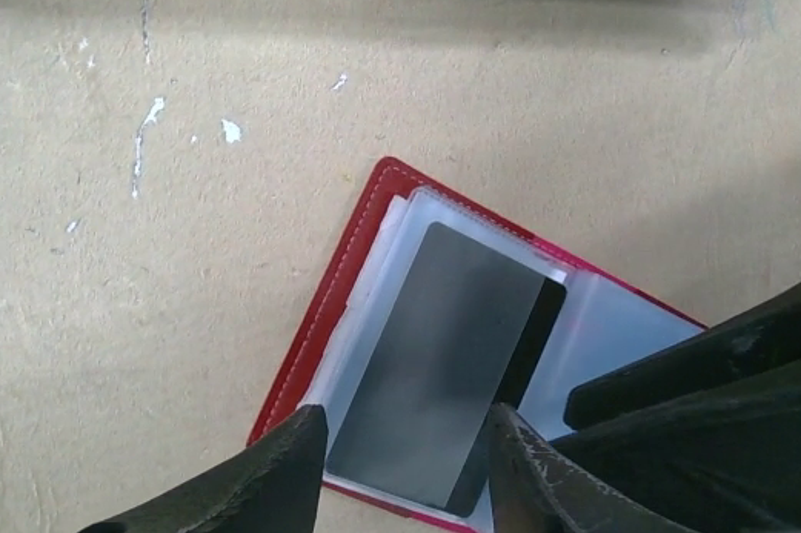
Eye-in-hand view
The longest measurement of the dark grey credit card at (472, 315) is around 8 cm.
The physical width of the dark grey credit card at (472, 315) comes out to 5 cm.
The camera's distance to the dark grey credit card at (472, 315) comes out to 19 cm.
